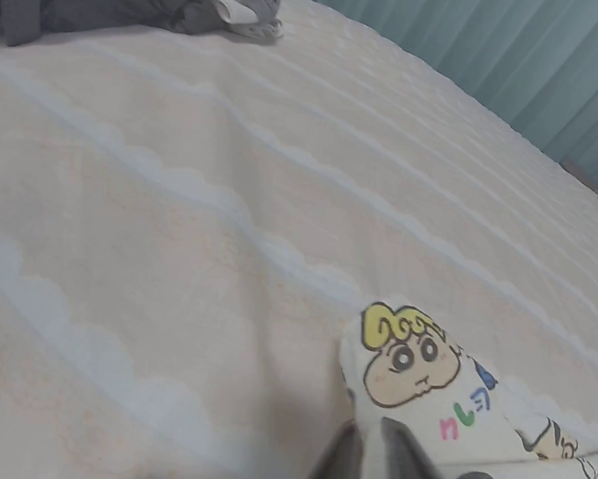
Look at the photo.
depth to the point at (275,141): 7.4 in
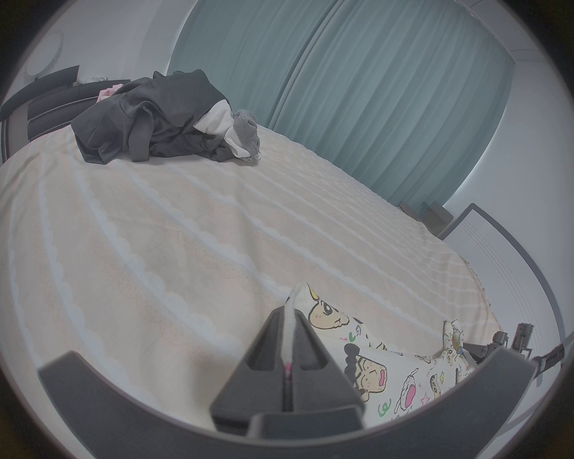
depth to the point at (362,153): 43.5 in
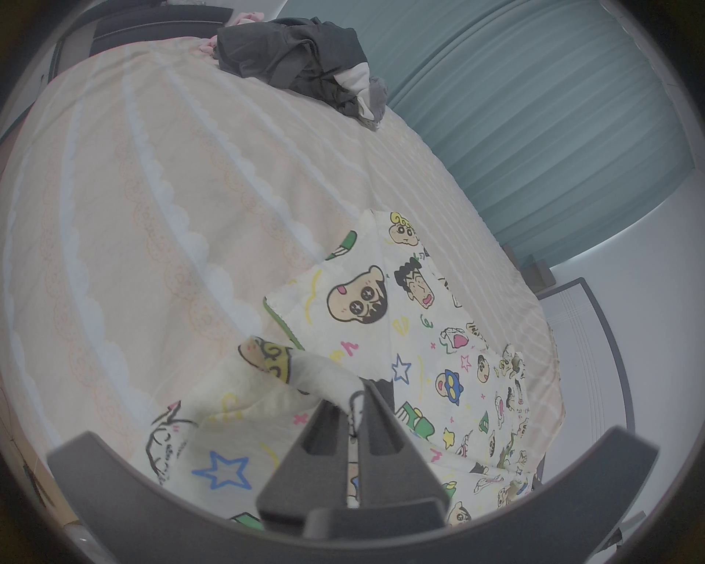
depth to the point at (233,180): 5.3 in
